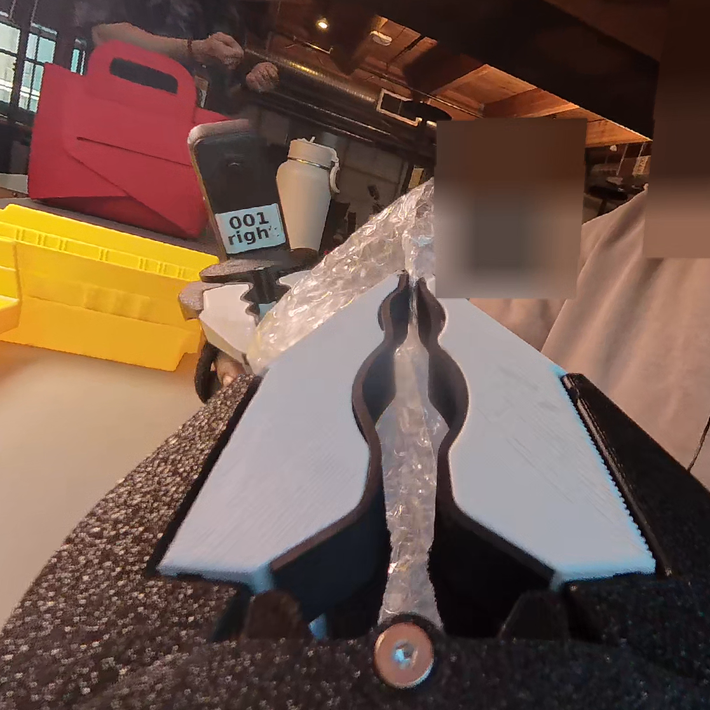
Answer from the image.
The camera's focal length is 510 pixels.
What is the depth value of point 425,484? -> 15.0 centimeters.
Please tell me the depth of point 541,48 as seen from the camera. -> 398.3 centimeters.
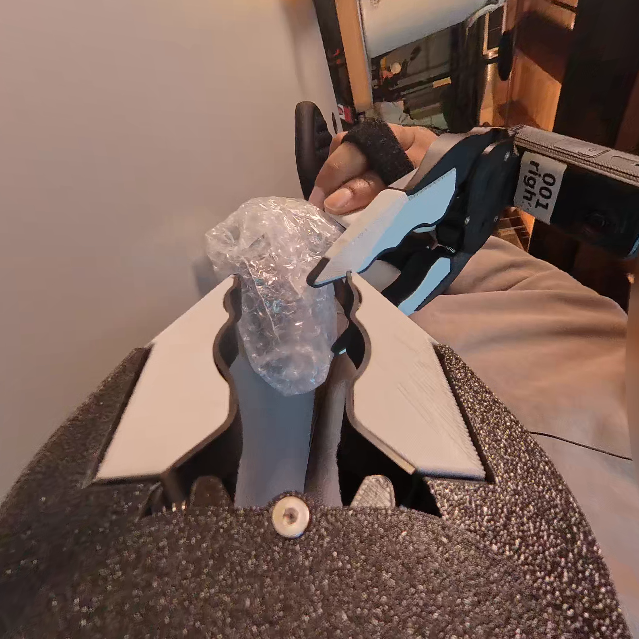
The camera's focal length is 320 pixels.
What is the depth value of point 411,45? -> 495.3 centimeters.
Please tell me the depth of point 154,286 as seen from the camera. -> 12.3 centimeters.
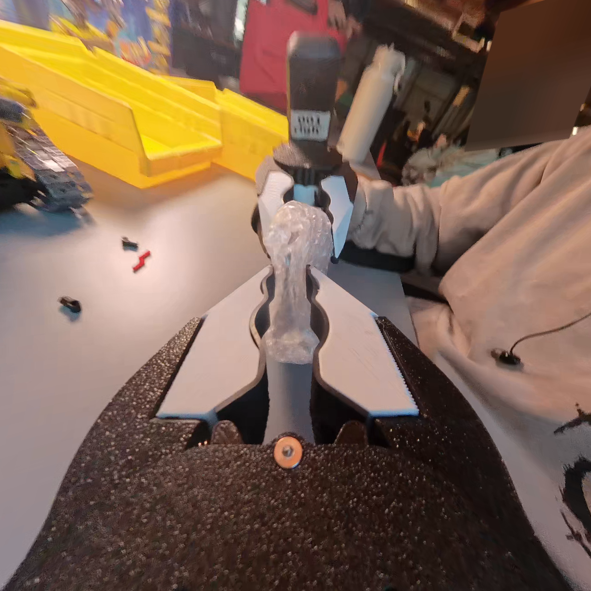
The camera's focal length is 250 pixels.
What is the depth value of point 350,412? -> 6.7 centimeters.
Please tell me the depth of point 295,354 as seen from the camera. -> 16.9 centimeters.
